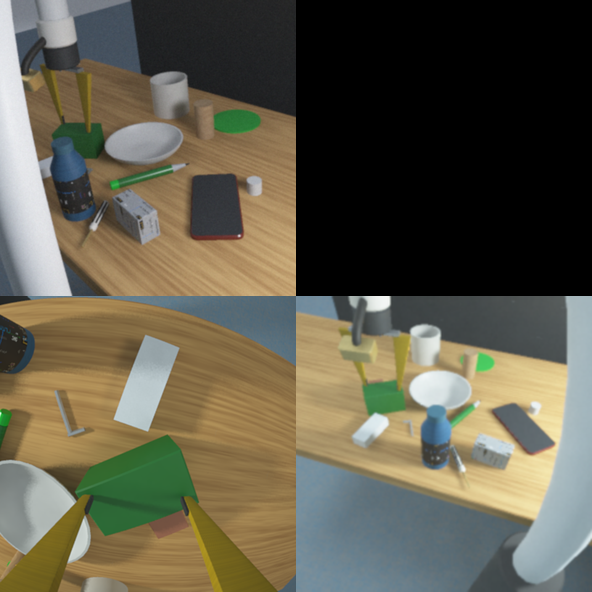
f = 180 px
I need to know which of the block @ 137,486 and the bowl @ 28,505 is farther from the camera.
The bowl.
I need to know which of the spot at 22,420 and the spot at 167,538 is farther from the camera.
The spot at 167,538.
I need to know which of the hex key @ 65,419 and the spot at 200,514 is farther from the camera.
The hex key @ 65,419.
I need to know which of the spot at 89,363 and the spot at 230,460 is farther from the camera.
The spot at 230,460.
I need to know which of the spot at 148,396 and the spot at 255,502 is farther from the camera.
The spot at 255,502.
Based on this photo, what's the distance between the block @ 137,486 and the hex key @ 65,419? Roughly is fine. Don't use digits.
Nine centimetres.
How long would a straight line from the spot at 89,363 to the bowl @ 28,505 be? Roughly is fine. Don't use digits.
Eighteen centimetres.
